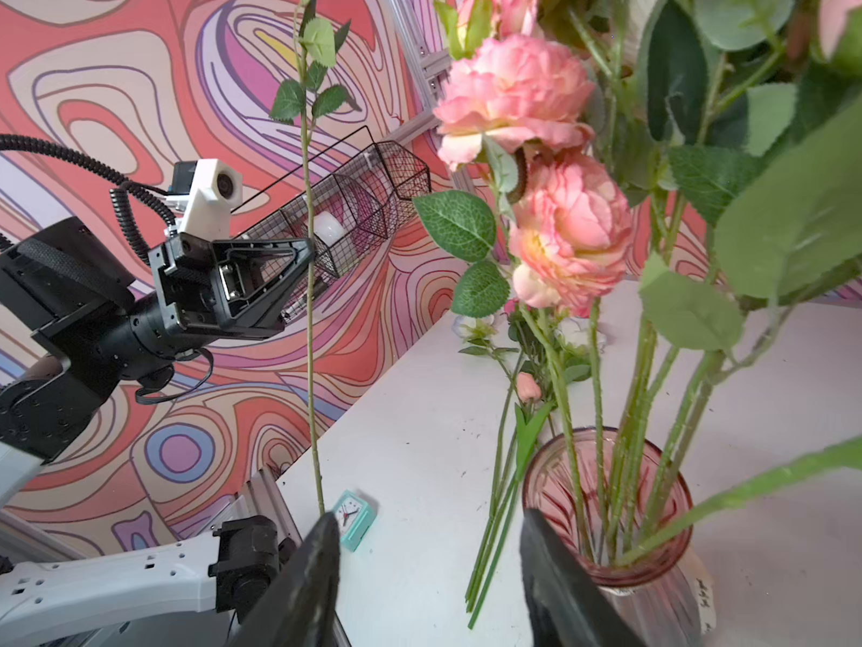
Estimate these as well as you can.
**Question:** Along the line the hand is pointing, how far ahead of the fingertips does the vase lie? Answer in a sentence.
**Answer:** It's 7.5 centimetres.

**Question:** How do I reposition the tool tip sideways and up or down so it's aimed at the vase? Tell me briefly.
**Answer:** 17.0 centimetres right and 19.2 centimetres down in the tool frame.

